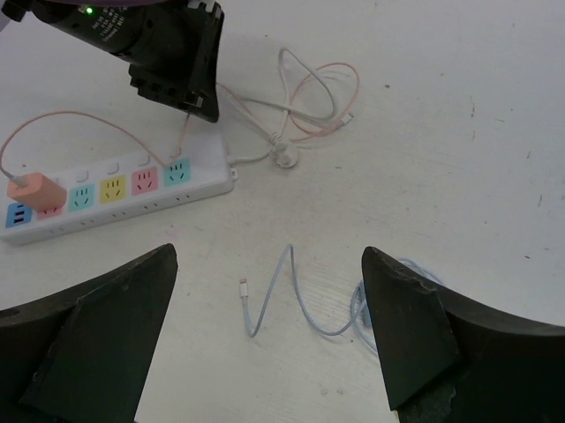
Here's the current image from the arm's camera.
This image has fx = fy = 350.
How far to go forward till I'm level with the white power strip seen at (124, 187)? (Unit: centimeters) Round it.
About 21 cm, forward only.
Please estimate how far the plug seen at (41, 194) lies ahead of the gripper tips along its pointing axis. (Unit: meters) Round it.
Roughly 0.19 m ahead of the tips.
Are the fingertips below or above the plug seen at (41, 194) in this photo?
In the photo, the fingertips are below the plug seen at (41, 194).
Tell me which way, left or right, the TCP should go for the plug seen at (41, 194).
left
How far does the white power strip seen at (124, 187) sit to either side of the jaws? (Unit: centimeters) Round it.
Something like 19 cm to the left.
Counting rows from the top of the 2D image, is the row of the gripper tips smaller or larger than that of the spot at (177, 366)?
The row number is smaller for the gripper tips.
